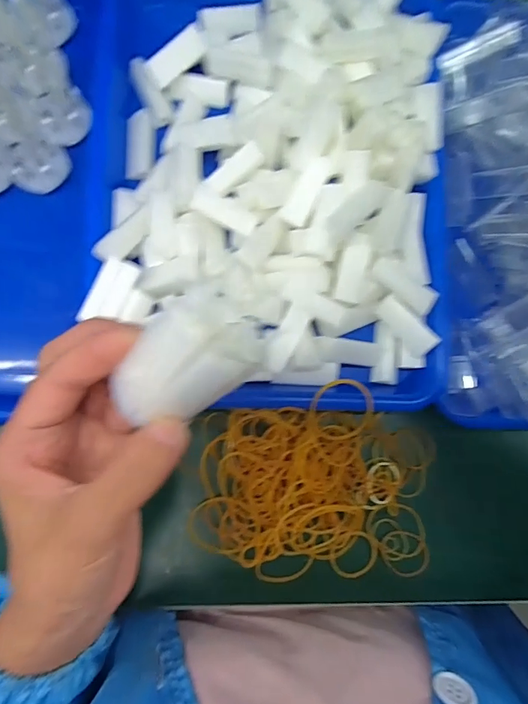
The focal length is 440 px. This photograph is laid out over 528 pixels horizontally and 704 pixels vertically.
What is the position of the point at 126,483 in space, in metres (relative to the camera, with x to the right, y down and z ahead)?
(-0.053, 0.051, 0.167)

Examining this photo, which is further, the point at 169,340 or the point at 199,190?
the point at 199,190

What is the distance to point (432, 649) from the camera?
0.798ft

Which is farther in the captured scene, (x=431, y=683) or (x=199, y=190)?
(x=199, y=190)

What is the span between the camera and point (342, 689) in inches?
8.51

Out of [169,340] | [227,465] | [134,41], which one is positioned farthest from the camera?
[134,41]

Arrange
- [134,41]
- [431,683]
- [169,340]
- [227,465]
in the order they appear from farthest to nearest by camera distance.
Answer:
1. [134,41]
2. [227,465]
3. [431,683]
4. [169,340]

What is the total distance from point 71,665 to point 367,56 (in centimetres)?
41.4

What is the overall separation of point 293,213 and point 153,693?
28.3cm

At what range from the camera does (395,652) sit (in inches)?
9.36

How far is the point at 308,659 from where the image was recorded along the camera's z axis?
0.769ft

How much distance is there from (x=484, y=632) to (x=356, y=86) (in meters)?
0.421

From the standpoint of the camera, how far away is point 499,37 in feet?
1.063

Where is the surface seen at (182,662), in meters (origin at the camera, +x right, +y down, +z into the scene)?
(-0.044, 0.167, 0.227)

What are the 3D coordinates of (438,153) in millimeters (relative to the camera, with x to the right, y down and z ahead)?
(123, -140, 312)

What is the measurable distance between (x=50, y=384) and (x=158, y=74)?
0.255 m

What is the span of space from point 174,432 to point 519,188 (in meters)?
0.319

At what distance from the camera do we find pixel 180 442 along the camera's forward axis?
6.90 inches

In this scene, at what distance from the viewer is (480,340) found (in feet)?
1.052

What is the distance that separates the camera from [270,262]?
30.9cm

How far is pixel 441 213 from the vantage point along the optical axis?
31.7 centimetres

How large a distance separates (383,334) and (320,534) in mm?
149

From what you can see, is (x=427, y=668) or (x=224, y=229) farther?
(x=224, y=229)
